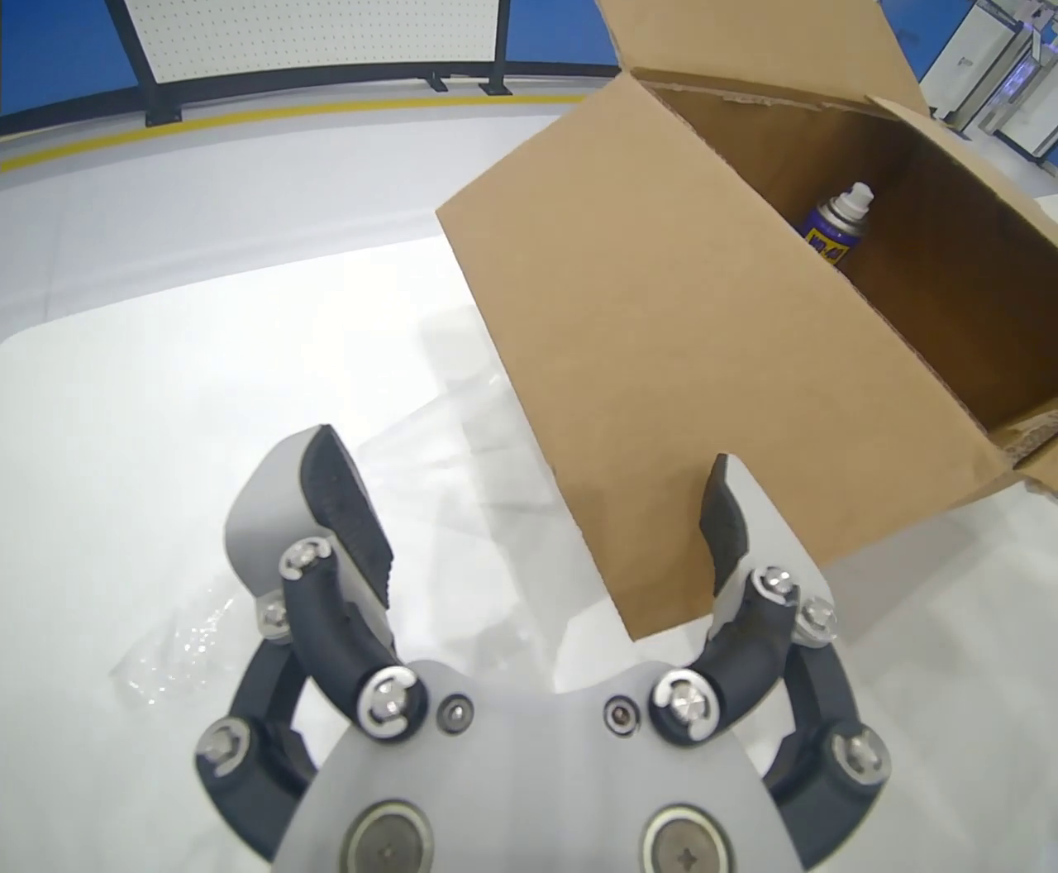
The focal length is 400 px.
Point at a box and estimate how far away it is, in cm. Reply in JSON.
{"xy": [663, 319], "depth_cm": 14.2}
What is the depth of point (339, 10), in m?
1.471
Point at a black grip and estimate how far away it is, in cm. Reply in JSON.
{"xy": [722, 522], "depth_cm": 9.9}
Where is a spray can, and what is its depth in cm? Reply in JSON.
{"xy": [836, 226], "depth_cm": 29.2}
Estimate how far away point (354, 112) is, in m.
1.644
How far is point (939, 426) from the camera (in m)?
0.123
